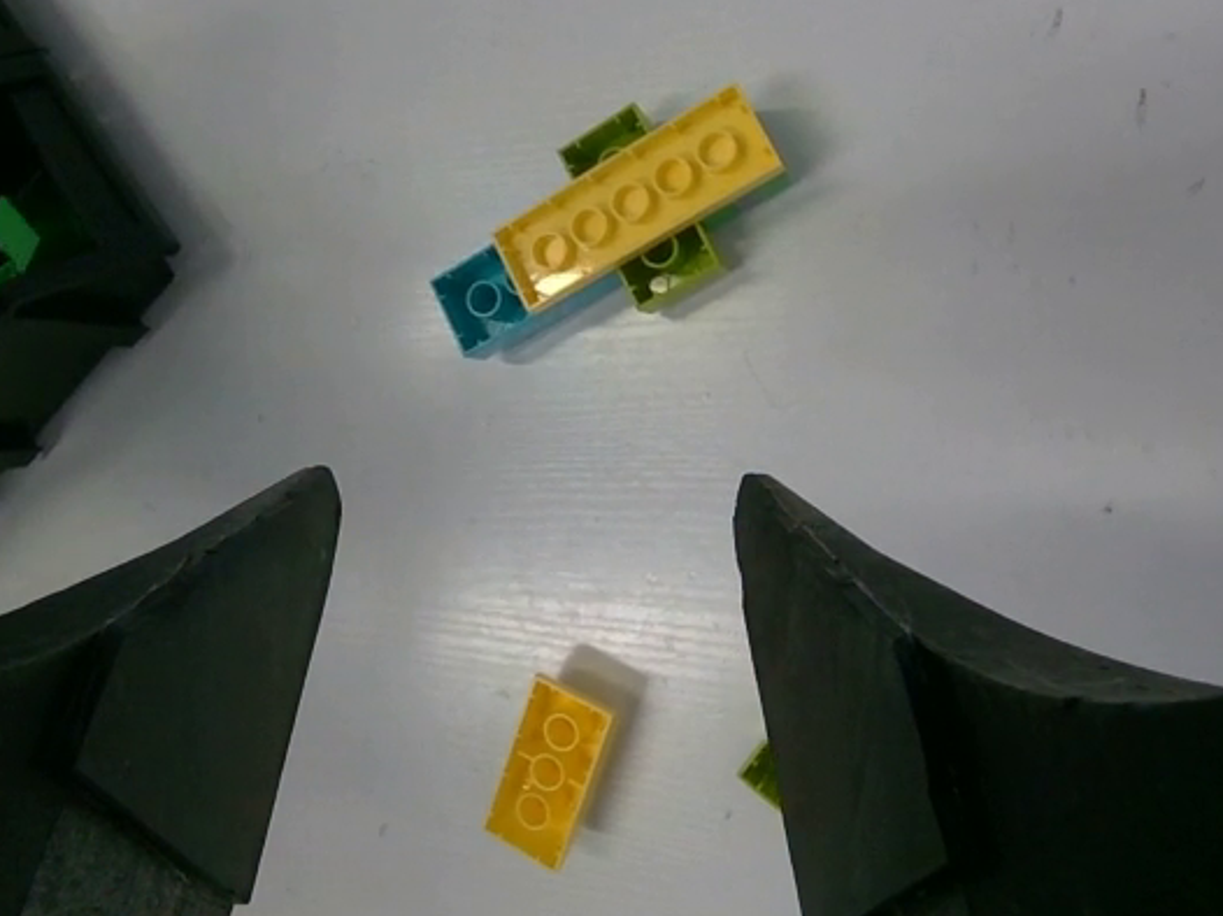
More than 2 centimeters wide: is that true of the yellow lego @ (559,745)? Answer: Yes.
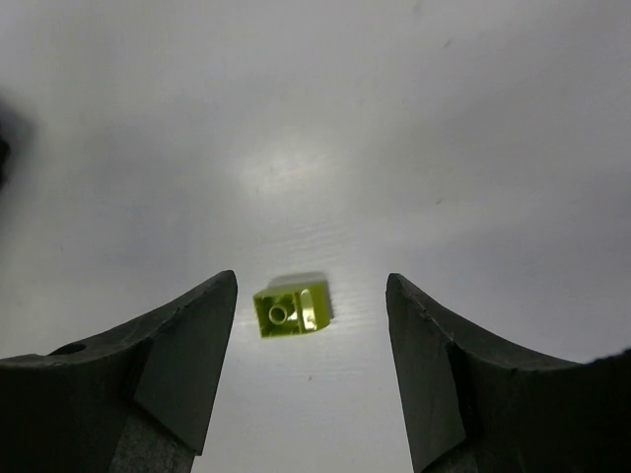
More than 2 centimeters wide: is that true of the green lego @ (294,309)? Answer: Yes.
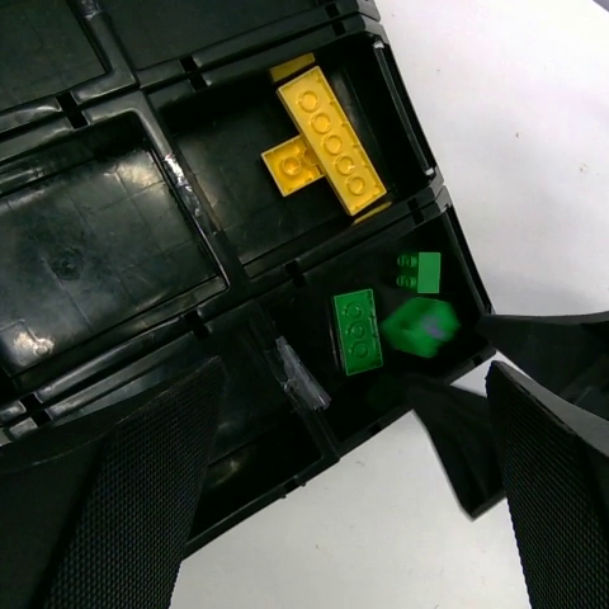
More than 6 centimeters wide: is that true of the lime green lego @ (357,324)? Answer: No.
